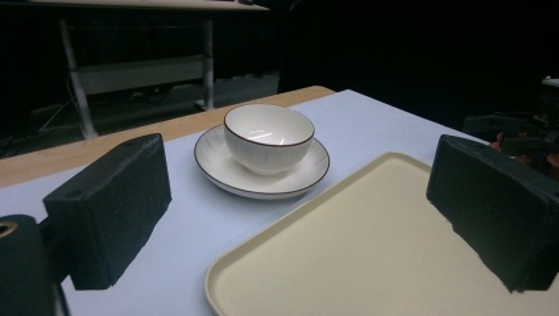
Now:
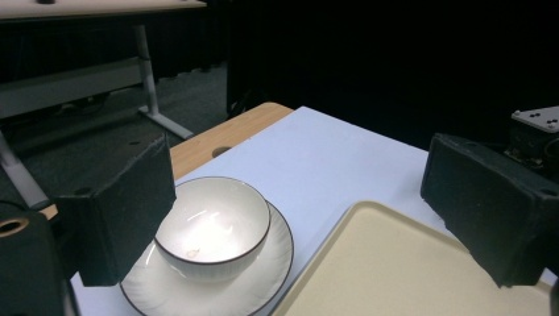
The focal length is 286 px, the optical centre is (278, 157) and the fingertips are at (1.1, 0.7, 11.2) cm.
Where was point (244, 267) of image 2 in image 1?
[290, 161]
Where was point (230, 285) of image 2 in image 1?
[281, 179]
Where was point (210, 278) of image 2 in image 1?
[264, 162]
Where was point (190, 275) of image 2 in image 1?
[250, 154]
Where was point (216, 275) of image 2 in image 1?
[269, 159]
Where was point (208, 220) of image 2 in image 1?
[264, 137]
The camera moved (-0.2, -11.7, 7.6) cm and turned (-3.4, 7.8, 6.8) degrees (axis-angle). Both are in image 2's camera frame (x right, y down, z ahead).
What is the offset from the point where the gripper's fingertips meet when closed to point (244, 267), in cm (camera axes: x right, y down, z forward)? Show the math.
Match in image 1: (290, 161)
Lens distortion: small
Without the rotation = (290, 161) rotated by (3.4, -7.8, -6.8) degrees = (250, 145)
Parallax in y = 145 - 267 = -122 px
Pixels from centre = 145 - 157 = -12 px
Depth = (focal length * move down - pixels from centre * move ahead) / parallax = (286 * (-11.7) - (-12) * 7.6) / (-122) = (-3346.2 - (-91.2)) / (-122) = -3255 / (-122) = 26.7 cm
Right of the camera = (x - centre x) * depth / focal length = (244 - 278) * 26.7 / 286 = -3.2 cm
Down from the camera = (y - centre y) * depth / focal length = (267 - 157) * 26.7 / 286 = 10.3 cm
Offset = (right, down, depth) - fingertips = (-3.2, 10.3, 26.7) - (1.1, 0.7, 11.2) = (-4.3, 9.6, 15.5) cm
Would closing now pinch that exact spot? no
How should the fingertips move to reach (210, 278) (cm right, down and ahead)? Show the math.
Match in image 1: (264, 162)
Lens distortion: small
Without the rotation = (264, 162) rotated by (3.4, -7.8, -6.8) degrees = (224, 149)
Parallax in y = 149 - 278 = -129 px
Pixels from centre = 149 - 157 = -8 px
Depth = (focal length * move down - pixels from centre * move ahead) / parallax = (286 * (-11.7) - (-8) * 7.6) / (-129) = (-3346.2 - (-60.8)) / (-129) = -3285.4 / (-129) = 25.5 cm
Right of the camera = (x - centre x) * depth / focal length = (210 - 278) * 25.5 / 286 = -6.1 cm
Down from the camera = (y - centre y) * depth / focal length = (278 - 157) * 25.5 / 286 = 10.8 cm
Offset = (right, down, depth) - fingertips = (-6.1, 10.8, 25.5) - (1.1, 0.7, 11.2) = (-7.2, 10.1, 14.3) cm
Would closing now pinch that exact spot? no
